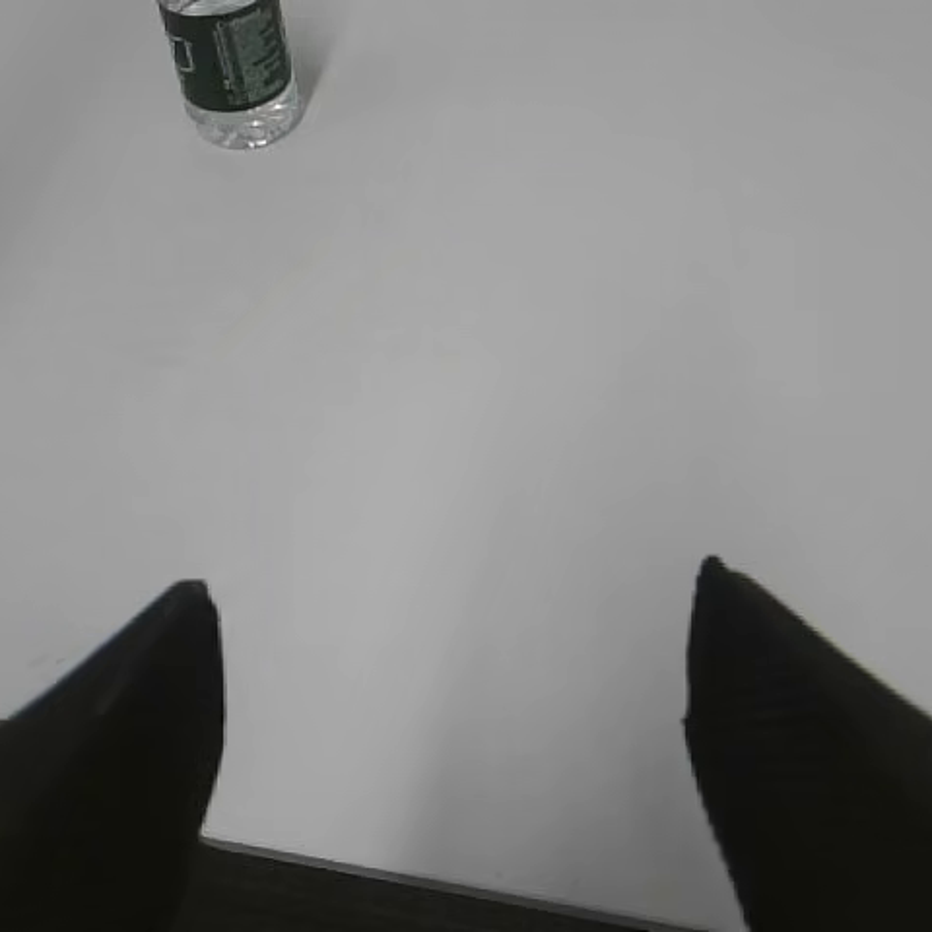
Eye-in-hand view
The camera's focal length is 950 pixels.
[request] what is distance of the bottle near column 230, row 43 to the camera
Round it.
[reply] 47 cm
[request] In the hand cam, gripper up or down to aim squarely at the bottle near column 230, row 43?
[reply] up
[request] Do we move right or left to line up with the bottle near column 230, row 43?
[reply] left
